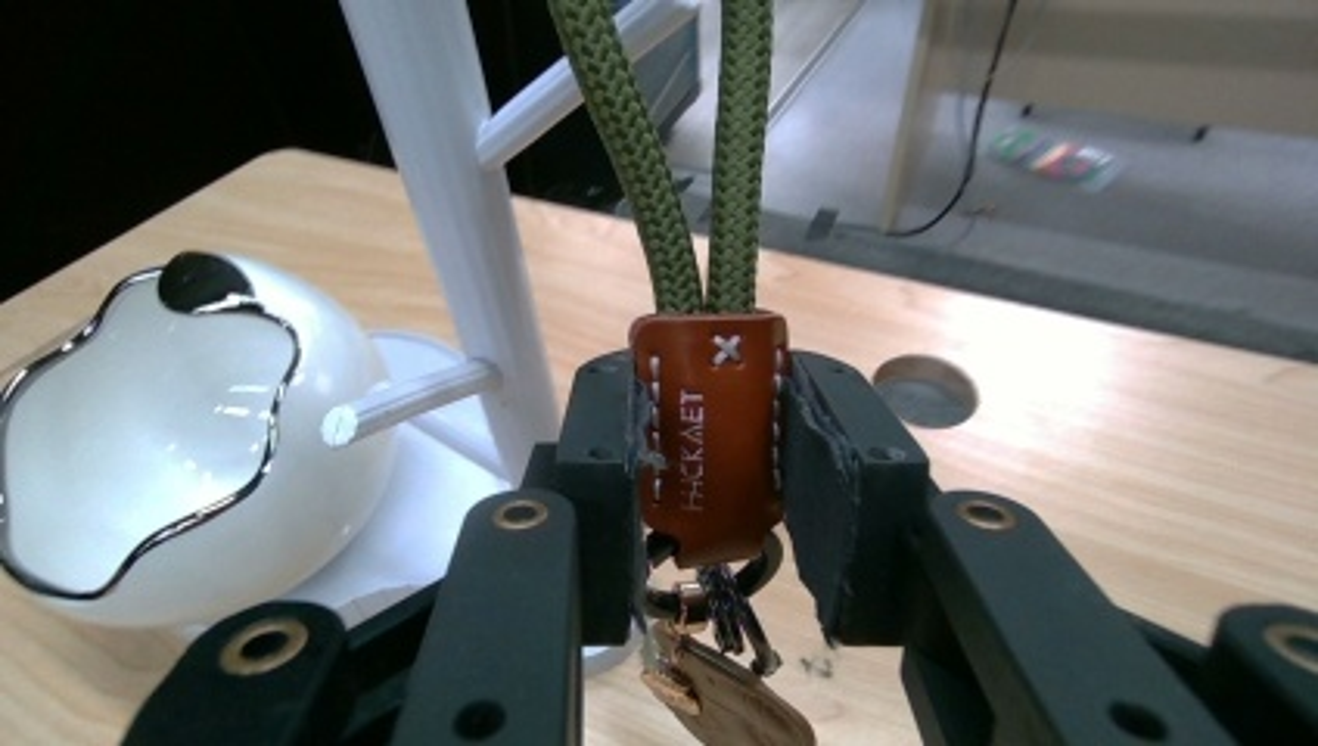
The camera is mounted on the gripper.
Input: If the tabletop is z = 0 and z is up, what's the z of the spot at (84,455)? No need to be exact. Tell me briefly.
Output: The spot at (84,455) is 2 inches above the tabletop.
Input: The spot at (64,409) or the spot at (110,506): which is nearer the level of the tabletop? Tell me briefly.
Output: Of the spot at (64,409) and the spot at (110,506), the spot at (110,506) is lower.
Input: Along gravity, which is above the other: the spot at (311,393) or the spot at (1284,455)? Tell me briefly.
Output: Of the spot at (311,393) and the spot at (1284,455), the spot at (311,393) is higher.
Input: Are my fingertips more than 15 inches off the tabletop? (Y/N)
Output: N.
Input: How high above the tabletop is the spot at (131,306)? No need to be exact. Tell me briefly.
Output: Relative to the tabletop, the height of the spot at (131,306) is 4 inches.
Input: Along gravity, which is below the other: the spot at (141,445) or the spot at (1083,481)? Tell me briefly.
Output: Of the spot at (141,445) and the spot at (1083,481), the spot at (1083,481) is lower.
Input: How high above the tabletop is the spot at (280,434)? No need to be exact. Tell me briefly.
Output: Measured up from the tabletop, the spot at (280,434) is at 4 inches.
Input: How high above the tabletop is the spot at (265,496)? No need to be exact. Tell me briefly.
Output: Measured up from the tabletop, the spot at (265,496) is at 3 inches.
